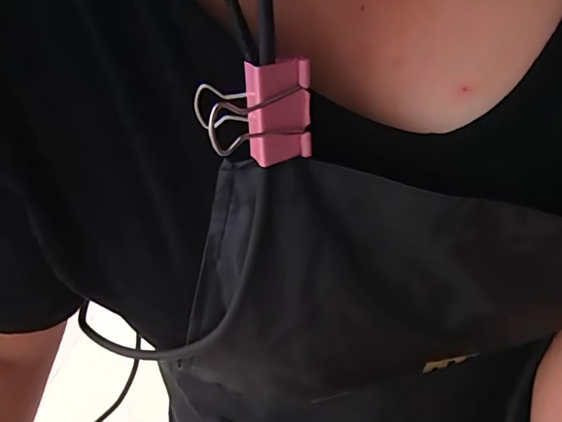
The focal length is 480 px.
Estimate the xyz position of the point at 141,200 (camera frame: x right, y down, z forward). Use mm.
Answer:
(-55, -4, 187)

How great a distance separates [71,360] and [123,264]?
28.9 centimetres

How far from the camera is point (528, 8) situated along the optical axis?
14.7cm

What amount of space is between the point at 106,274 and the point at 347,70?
5.05 inches

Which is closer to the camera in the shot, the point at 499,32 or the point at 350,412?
the point at 499,32

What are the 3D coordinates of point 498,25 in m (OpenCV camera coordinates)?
(0.069, -0.059, 0.152)

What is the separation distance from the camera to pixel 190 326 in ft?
0.666

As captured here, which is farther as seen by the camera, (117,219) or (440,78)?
(117,219)

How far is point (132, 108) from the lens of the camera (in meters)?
0.173

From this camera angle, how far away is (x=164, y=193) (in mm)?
186

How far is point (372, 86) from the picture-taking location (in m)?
0.175

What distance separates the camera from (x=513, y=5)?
0.149m

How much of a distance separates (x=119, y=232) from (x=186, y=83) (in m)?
0.068

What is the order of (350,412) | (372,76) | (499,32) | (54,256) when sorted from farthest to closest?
(350,412) > (54,256) > (372,76) > (499,32)

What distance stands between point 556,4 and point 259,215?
11.4 cm

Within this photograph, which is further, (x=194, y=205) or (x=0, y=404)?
(x=0, y=404)

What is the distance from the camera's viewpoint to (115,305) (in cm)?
20.8

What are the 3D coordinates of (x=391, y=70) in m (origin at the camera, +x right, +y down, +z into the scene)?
(0.040, -0.051, 0.172)

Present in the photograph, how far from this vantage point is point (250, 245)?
0.175 metres

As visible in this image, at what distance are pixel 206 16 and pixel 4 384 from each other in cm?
30.2

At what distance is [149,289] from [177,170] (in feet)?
0.185

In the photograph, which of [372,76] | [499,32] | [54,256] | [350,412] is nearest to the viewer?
[499,32]

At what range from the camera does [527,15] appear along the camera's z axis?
0.147 m
